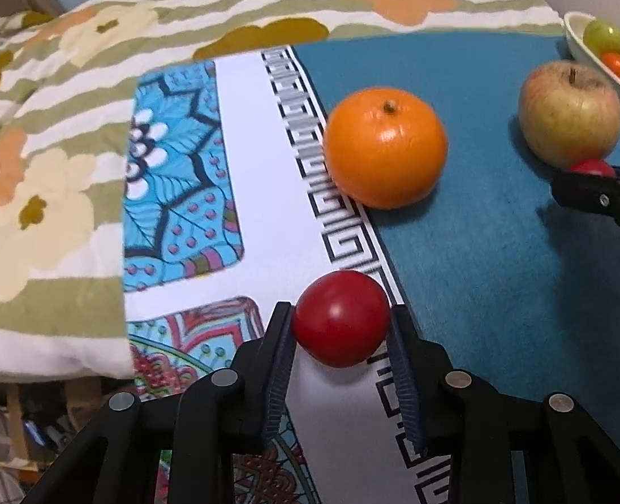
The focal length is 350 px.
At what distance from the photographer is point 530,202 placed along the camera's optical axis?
17.4 cm

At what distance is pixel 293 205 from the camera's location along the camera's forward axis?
17.8cm

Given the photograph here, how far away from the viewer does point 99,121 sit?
49.8cm

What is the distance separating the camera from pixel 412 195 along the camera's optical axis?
152mm

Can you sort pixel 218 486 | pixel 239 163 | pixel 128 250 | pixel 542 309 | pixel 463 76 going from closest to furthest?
pixel 218 486, pixel 542 309, pixel 128 250, pixel 239 163, pixel 463 76

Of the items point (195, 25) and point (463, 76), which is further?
point (195, 25)

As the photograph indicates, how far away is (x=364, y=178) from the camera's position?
14.5 cm

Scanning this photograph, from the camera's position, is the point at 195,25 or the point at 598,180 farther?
the point at 195,25

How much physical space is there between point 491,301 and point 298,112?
15.9cm

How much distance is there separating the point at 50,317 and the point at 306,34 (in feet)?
2.007

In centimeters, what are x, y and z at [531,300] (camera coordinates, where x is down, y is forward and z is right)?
(2.7, 14.9, 11.0)

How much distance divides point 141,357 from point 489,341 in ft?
0.526

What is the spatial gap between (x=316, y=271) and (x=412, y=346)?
7.5cm

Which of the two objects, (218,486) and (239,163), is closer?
(218,486)

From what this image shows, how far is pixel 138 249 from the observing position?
16.8cm

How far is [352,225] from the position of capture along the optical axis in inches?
6.75

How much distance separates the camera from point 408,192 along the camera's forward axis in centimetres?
14.9

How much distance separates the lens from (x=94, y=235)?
0.389 m

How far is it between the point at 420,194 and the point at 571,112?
4.04 inches

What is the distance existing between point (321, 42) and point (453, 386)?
272 mm

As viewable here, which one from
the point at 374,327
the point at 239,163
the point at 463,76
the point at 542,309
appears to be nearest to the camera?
the point at 374,327

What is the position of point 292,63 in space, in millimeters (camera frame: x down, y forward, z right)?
(-140, 233, -16)

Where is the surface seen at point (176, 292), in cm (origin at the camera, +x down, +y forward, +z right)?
(2.0, 15.9, -6.4)
